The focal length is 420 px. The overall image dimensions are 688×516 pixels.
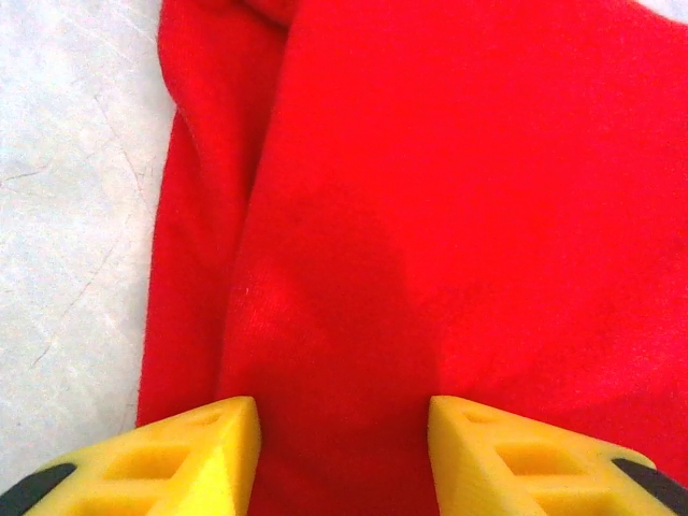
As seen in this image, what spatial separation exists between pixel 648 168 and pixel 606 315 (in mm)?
42

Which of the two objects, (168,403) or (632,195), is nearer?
(168,403)

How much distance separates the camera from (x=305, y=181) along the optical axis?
0.10m

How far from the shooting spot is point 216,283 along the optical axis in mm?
94

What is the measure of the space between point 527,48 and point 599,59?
0.02m

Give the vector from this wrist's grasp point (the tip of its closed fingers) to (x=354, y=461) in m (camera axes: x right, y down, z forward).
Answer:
(0.003, 0.011, 0.002)

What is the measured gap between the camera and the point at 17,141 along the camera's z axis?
8.9cm

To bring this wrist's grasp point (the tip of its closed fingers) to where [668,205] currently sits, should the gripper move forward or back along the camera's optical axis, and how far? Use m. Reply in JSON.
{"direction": "forward", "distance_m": 0.019}

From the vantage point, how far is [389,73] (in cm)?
10.1

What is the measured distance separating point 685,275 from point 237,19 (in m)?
0.13

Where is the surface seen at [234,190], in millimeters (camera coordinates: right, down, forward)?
(-23, -15, 93)

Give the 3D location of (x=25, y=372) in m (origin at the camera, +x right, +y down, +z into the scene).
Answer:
(-0.064, 0.023, 0.085)

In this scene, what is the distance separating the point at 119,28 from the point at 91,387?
0.267 feet

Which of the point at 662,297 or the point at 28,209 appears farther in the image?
the point at 662,297

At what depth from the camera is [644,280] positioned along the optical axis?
109mm

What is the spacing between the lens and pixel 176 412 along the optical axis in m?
0.09

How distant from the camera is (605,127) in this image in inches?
4.39

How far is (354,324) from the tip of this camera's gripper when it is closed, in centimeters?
2.1

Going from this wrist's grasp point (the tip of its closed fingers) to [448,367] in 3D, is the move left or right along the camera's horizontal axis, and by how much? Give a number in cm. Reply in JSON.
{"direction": "right", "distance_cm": 2.5}

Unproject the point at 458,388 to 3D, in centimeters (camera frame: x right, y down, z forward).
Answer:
(2.8, 3.0, 9.8)

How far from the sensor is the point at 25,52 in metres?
0.09

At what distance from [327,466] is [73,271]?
70mm

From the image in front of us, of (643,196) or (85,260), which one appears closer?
(85,260)

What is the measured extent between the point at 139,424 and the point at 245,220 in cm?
4.8

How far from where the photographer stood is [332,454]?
3.71 inches
